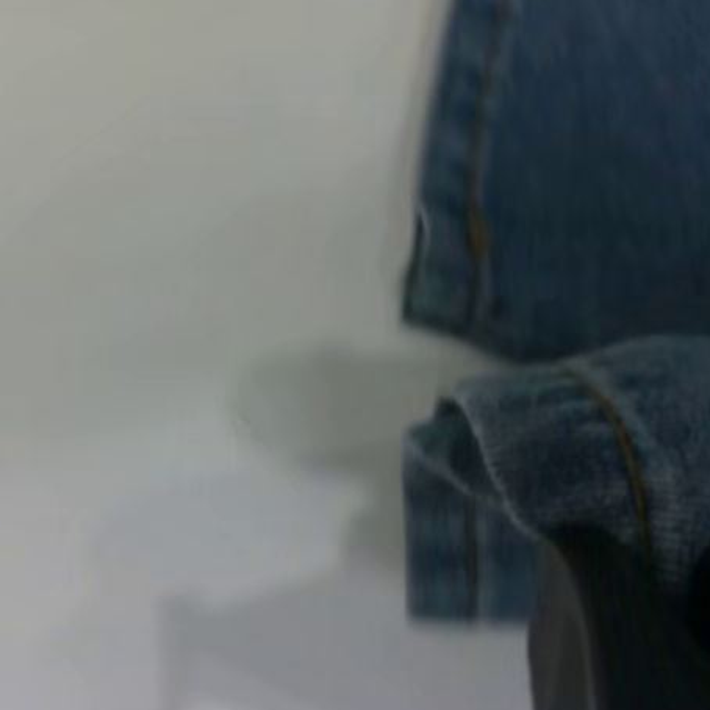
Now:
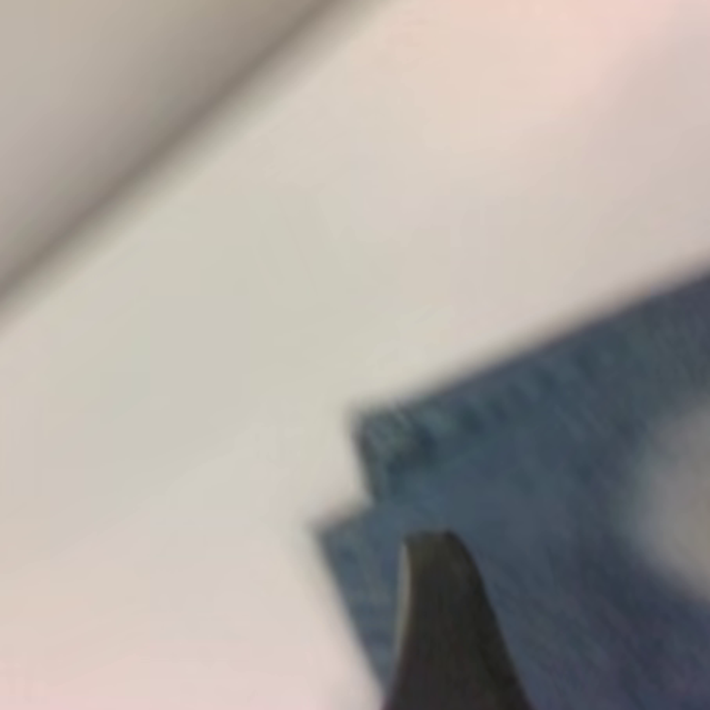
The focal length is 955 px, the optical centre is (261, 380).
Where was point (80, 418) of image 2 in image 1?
out of view
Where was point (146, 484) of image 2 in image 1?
out of view
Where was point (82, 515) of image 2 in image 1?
out of view
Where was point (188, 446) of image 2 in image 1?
out of view
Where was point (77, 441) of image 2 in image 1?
out of view
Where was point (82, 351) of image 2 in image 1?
out of view
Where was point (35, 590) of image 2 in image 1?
out of view
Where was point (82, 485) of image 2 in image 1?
out of view
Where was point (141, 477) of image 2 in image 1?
out of view
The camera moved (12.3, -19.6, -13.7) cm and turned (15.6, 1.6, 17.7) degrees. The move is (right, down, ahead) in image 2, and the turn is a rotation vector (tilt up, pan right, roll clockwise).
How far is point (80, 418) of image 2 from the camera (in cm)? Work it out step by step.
In image 1: out of view, so can't triangulate
Depth ≈ 50.0 cm
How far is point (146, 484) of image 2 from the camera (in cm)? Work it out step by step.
In image 1: out of view, so can't triangulate
Depth ≈ 46.8 cm
